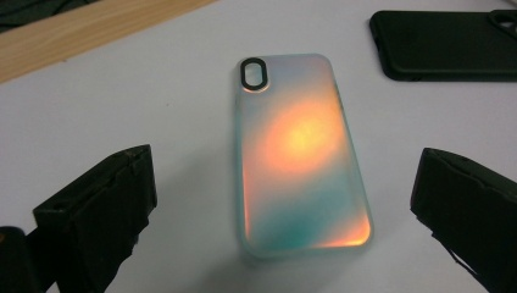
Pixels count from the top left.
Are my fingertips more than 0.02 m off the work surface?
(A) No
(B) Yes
(B) Yes

